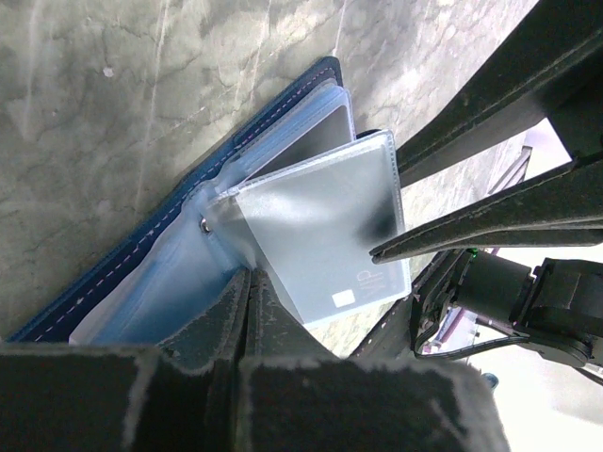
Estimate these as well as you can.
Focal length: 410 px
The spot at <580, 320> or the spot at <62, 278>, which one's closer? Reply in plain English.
It looks like the spot at <62, 278> is nearer.
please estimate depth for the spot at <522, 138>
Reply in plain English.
About 54.8 cm.
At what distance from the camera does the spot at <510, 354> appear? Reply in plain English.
It's about 99.5 cm away.
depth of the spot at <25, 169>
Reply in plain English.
8.1 cm or so.
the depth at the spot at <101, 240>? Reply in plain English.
Approximately 10.1 cm.
